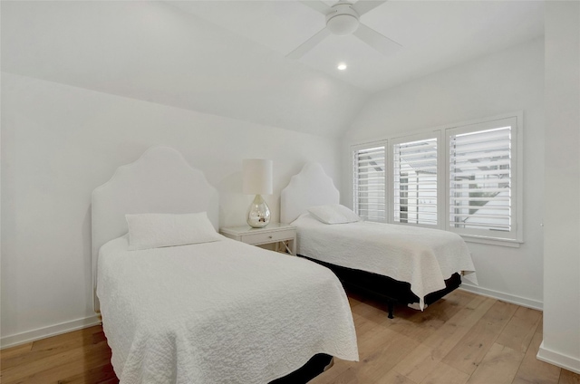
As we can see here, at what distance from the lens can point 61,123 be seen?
6.97 ft

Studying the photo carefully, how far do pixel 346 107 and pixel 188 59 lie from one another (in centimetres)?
234

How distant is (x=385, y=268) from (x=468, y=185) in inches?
59.1

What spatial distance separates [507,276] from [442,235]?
0.95m

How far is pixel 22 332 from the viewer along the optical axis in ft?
6.50

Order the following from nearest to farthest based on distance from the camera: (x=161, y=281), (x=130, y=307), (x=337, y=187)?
(x=130, y=307), (x=161, y=281), (x=337, y=187)

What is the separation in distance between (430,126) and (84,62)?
3.66 metres

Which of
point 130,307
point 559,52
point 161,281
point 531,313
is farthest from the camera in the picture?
point 531,313

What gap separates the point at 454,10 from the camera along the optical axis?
217 cm

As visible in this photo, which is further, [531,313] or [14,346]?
[531,313]

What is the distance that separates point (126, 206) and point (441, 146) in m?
3.48

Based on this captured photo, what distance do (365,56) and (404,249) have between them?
6.78 feet

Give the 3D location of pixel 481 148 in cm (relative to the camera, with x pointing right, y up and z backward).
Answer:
(210, 47, -289)

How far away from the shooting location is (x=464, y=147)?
3.04 meters

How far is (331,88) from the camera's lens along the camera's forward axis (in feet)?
11.5

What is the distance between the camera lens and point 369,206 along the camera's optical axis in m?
4.06

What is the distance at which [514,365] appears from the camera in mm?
1725

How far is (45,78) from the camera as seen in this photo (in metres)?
2.05

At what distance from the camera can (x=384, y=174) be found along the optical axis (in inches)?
150

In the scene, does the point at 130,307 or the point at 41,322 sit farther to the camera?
the point at 41,322

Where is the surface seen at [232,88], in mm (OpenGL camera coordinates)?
(-625, 1128, -2859)

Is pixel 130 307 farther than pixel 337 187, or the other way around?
pixel 337 187

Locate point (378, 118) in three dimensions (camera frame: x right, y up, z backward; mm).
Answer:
(1316, 1100, -3918)
